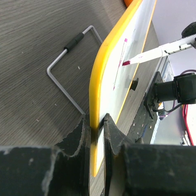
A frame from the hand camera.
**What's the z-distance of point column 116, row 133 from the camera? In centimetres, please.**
9.9 centimetres from the camera.

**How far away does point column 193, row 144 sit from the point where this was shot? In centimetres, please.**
I'd estimate 83.7 centimetres.

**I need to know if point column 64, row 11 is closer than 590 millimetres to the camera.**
Yes

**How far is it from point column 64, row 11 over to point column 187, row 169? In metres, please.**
I get 0.288 metres.

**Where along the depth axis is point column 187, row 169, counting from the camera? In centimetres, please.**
It's 3.0 centimetres away.

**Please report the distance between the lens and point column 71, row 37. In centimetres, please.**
About 26.7 centimetres from the camera.

